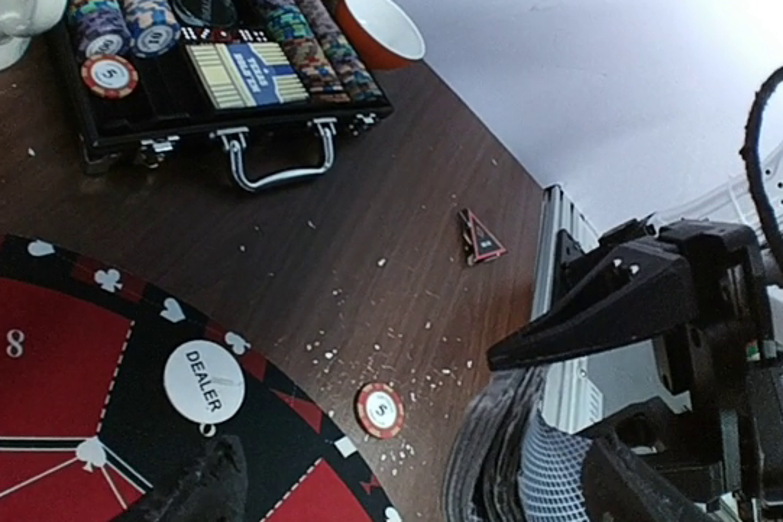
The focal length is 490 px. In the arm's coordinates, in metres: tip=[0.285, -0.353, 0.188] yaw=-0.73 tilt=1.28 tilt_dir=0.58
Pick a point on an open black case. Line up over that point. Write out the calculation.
Open black case: at (209, 45)
Where the gripper would land: (182, 509)
Offset right in the picture: about -0.087 m (measured in the arm's xy plane; from this camera angle, the point appears right of the landing spot)
Offset up in the picture: about 0.302 m
Picture right, in the arm's axes = (cos(yaw), sin(yaw)) = (cos(-0.73), sin(-0.73)) = (0.745, -0.667)
Picture up, in the arm's axes = (-sin(yaw), cos(yaw)) = (0.667, 0.745)
Move = offset right * picture right + offset up * picture up = -0.087 * (0.745, -0.667) + 0.302 * (0.667, 0.745) = (0.137, 0.283) m
Goal = tip + move = (0.285, -0.353) + (0.137, 0.283) = (0.422, -0.070) m
Distance to move = sqrt(0.137^2 + 0.283^2) = 0.314 m
Lined up before moving (within 0.02 m)? 0.314 >= 0.02, so no
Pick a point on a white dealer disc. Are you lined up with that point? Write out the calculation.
White dealer disc: at (204, 381)
Where the gripper would land: (182, 509)
Offset right in the picture: about -0.003 m
Offset up in the picture: about 0.071 m
Picture right, in the arm's axes = (cos(yaw), sin(yaw)) = (cos(-0.73), sin(-0.73)) = (0.745, -0.667)
Picture up, in the arm's axes = (-sin(yaw), cos(yaw)) = (0.667, 0.745)
Move = offset right * picture right + offset up * picture up = -0.003 * (0.745, -0.667) + 0.071 * (0.667, 0.745) = (0.045, 0.055) m
Goal = tip + move = (0.285, -0.353) + (0.045, 0.055) = (0.330, -0.298) m
Distance to move = sqrt(0.045^2 + 0.055^2) = 0.071 m
Lined up (within 0.02 m)? 0.071 >= 0.02, so no
